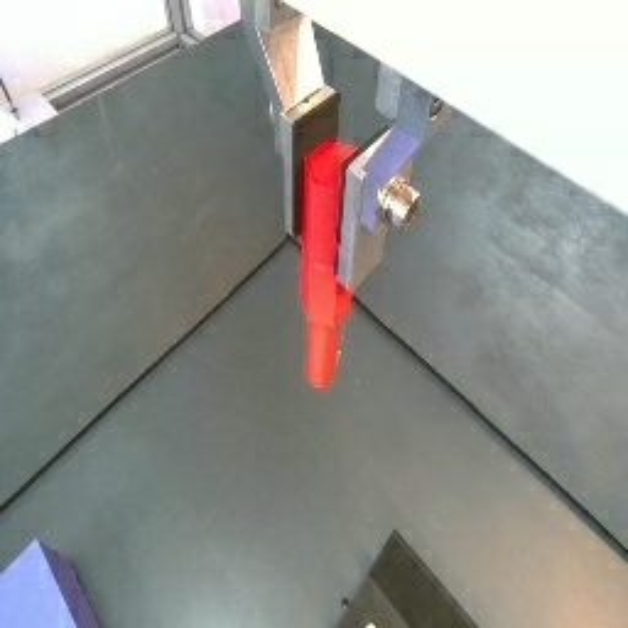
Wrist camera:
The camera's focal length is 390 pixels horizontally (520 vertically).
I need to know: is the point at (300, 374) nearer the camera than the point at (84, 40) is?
Yes.
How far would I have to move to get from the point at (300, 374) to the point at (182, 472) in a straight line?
It's about 5.7 inches.
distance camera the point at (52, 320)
Depth: 14.6 inches.
